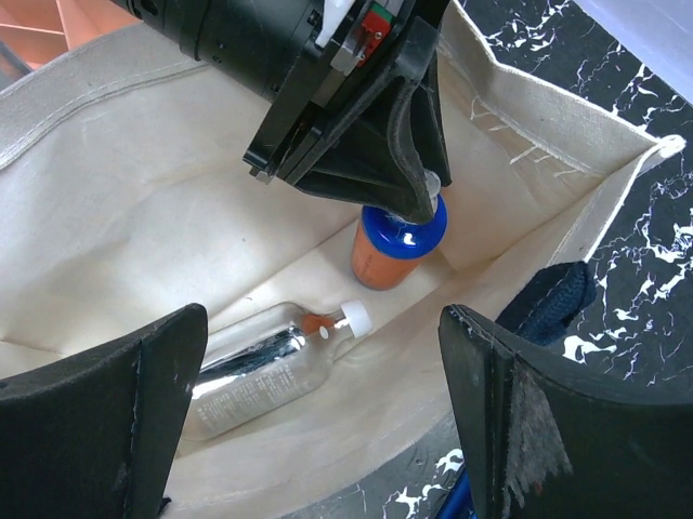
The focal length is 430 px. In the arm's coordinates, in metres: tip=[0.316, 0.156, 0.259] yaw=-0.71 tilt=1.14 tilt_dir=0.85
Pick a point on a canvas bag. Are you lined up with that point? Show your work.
Canvas bag: pixel (135, 216)
Where the gripper would land, going straight down: (328, 346)
Error right in the picture ≈ -0.120 m
Error up in the picture ≈ 0.075 m
Picture right, in the arm's axes = (cos(yaw), sin(yaw)) = (cos(-0.71), sin(-0.71)) = (0.758, -0.652)
Picture up, in the arm's axes = (-sin(yaw), cos(yaw)) = (0.652, 0.758)
Move = error right × picture right + error up × picture up = -0.120 × (0.758, -0.652) + 0.075 × (0.652, 0.758) = (-0.042, 0.135) m
New position = tip + move = (0.316, 0.156) + (-0.042, 0.135) = (0.274, 0.291) m
Length of the move = √((-0.042)² + 0.135²) = 0.141 m
Lined up (within 0.02 m)? 0.141 ≥ 0.02, so no
